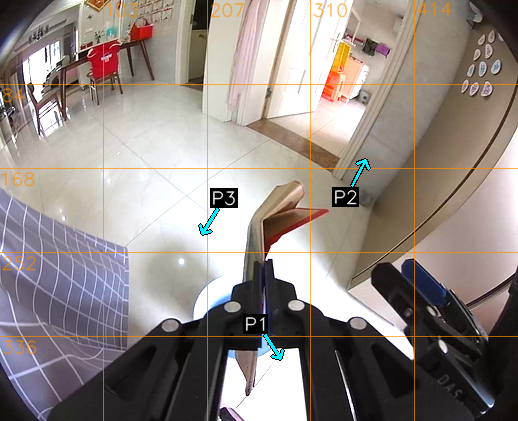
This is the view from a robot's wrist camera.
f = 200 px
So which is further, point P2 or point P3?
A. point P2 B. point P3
A
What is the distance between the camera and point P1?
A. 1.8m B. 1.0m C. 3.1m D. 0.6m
D
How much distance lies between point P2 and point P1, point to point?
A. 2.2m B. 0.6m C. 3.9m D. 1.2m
D
